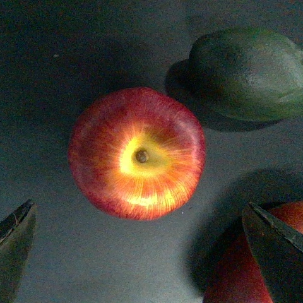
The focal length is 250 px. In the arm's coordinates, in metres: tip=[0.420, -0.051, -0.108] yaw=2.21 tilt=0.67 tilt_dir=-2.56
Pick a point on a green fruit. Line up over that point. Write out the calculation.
Green fruit: pixel (254, 72)
Where the gripper would land: (131, 206)
Gap right in the picture ≈ 0.075 m
Gap up in the picture ≈ 0.079 m
Picture right, in the arm's axes = (cos(yaw), sin(yaw)) = (cos(2.21), sin(2.21)) = (-0.597, 0.803)
Picture up, in the arm's axes = (-sin(yaw), cos(yaw)) = (-0.803, -0.597)
Move = gap right × picture right + gap up × picture up = 0.075 × (-0.597, 0.803) + 0.079 × (-0.803, -0.597) = (-0.108, 0.013) m
New position = tip + move = (0.420, -0.051) + (-0.108, 0.013) = (0.312, -0.038) m
Distance to move = √((-0.108)² + 0.013²) = 0.109 m
Already lined up (within 0.02 m)? 0.109 ≥ 0.02, so no
